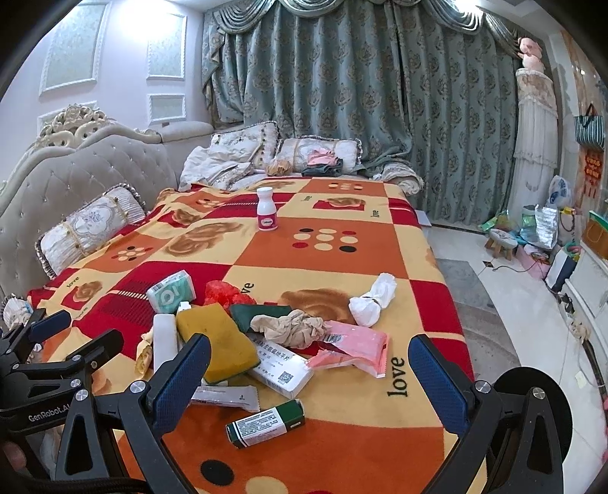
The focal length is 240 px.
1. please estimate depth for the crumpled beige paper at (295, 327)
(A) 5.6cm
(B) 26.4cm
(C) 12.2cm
(B)
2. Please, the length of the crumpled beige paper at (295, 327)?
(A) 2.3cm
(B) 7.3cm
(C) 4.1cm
(B)
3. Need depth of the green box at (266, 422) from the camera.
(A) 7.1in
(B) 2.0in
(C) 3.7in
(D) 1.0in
(A)
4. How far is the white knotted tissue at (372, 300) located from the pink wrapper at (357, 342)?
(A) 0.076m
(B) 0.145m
(A)
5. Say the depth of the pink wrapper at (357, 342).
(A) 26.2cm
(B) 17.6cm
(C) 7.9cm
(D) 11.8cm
(A)
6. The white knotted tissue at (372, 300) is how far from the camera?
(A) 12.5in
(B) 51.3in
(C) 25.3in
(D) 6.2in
(A)
